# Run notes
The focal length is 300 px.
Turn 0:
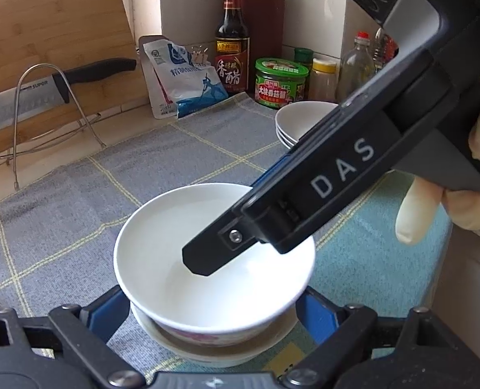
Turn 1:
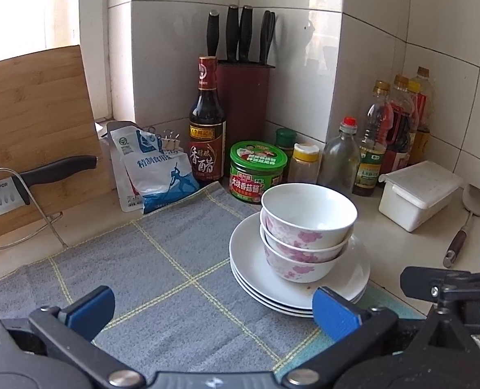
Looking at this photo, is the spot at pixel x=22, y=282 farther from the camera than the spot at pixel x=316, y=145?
No.
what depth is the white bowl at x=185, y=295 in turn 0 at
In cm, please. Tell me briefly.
16.1 cm, roughly.
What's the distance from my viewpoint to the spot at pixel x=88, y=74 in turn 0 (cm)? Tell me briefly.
Around 36.9 cm.
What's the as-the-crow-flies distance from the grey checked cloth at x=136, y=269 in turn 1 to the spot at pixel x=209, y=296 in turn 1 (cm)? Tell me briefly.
roughly 10.6 cm
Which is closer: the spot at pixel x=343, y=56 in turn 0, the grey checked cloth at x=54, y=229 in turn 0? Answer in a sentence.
The grey checked cloth at x=54, y=229 in turn 0 is nearer.
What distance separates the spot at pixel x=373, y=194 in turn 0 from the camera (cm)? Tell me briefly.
Looks like 36.0 cm.
